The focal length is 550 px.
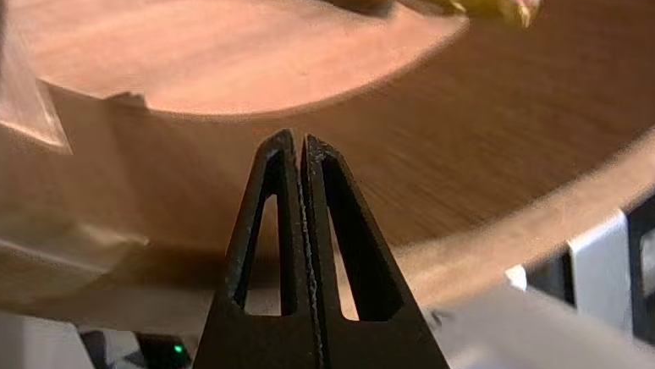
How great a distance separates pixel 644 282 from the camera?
401 mm

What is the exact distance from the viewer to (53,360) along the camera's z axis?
0.478 metres

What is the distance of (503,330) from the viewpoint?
0.294 m

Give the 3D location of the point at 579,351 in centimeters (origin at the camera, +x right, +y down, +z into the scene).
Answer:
(11.4, 7.6, 27.0)

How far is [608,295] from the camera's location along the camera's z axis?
37.1cm

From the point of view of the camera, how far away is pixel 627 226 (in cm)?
37.1

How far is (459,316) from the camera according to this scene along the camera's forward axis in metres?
0.314

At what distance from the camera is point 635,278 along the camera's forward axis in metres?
0.386

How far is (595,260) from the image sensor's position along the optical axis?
1.166ft

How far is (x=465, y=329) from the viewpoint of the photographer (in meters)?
0.305
